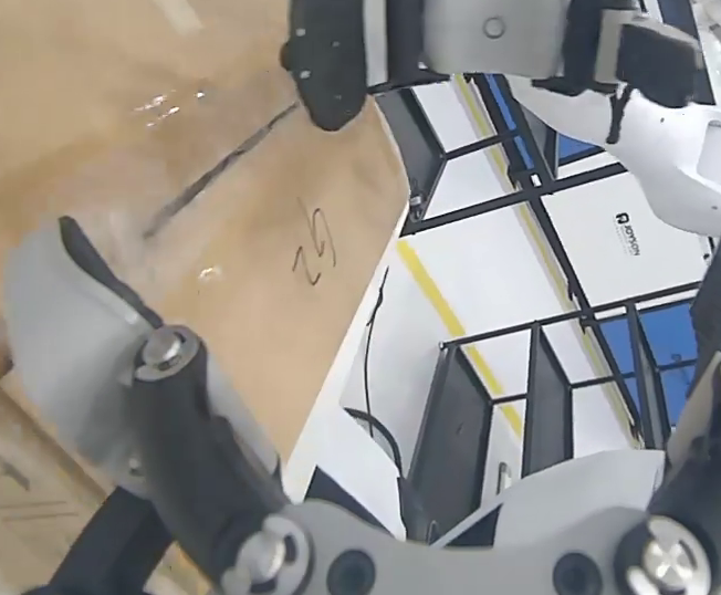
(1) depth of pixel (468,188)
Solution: Somewhere near 268.8 cm.
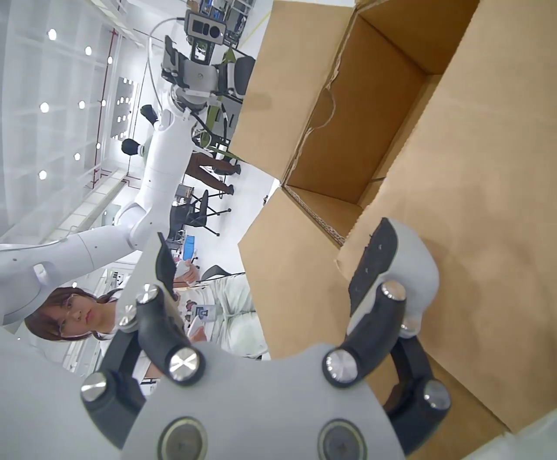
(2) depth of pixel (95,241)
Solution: Somewhere near 41.5 cm.
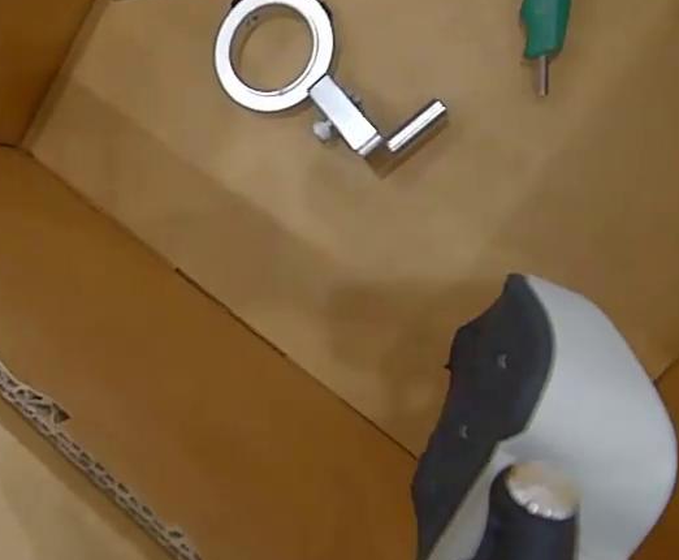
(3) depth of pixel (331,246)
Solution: Somewhere near 27.1 cm.
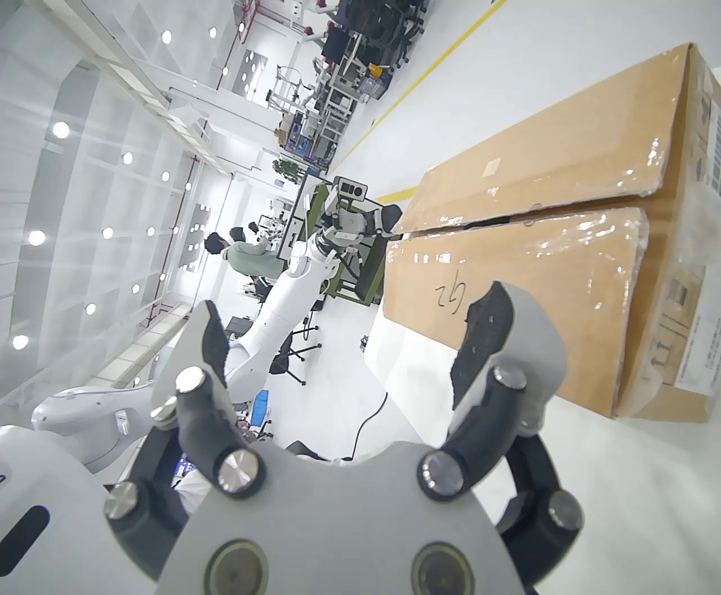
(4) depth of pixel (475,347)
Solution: Somewhere near 8.7 cm.
